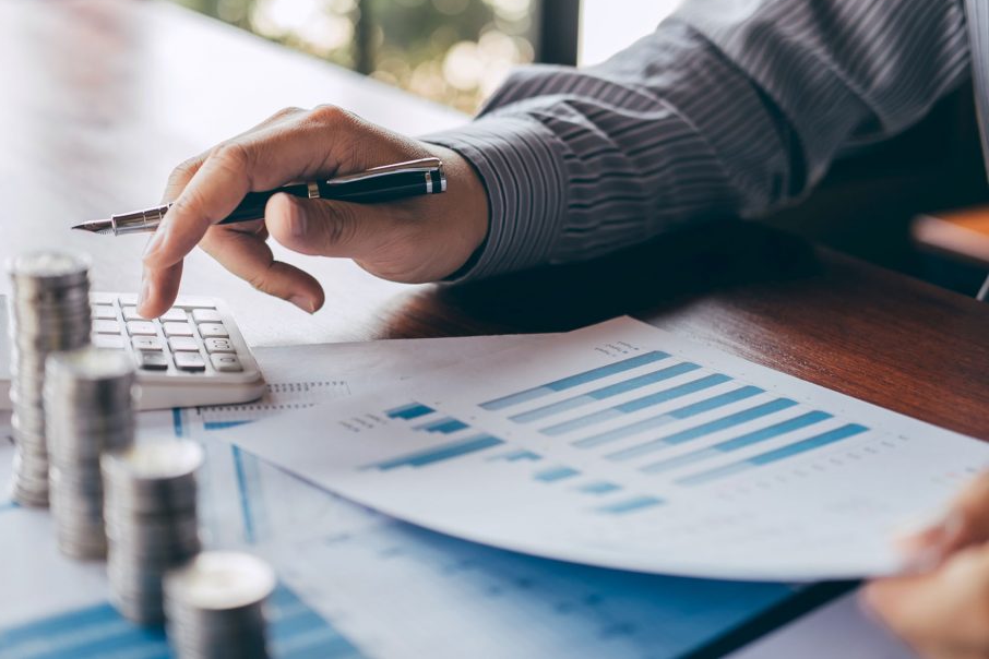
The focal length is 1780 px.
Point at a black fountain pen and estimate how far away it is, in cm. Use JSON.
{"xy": [332, 191], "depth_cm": 62.4}
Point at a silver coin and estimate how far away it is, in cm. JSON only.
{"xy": [153, 463], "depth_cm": 44.9}
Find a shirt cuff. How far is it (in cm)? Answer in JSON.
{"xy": [513, 189], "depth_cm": 68.2}
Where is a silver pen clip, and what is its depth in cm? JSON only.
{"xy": [391, 171], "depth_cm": 63.2}
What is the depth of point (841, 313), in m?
0.660
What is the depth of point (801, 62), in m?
0.783
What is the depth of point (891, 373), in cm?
60.3
